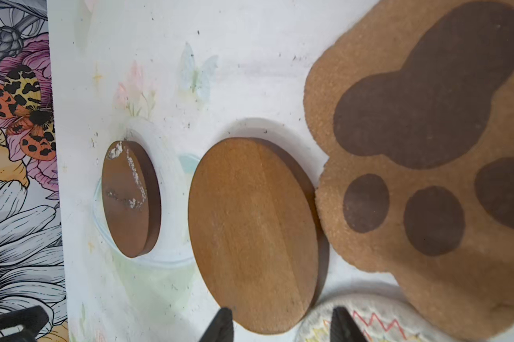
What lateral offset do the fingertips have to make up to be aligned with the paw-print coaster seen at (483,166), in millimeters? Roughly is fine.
69mm right

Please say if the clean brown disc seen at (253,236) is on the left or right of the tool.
Left

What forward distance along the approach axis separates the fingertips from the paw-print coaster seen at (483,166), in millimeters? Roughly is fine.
Approx. 17mm

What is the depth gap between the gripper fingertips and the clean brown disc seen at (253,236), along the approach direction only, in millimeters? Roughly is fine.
Approx. 59mm

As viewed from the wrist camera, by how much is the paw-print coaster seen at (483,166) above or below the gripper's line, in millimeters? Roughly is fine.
49mm up

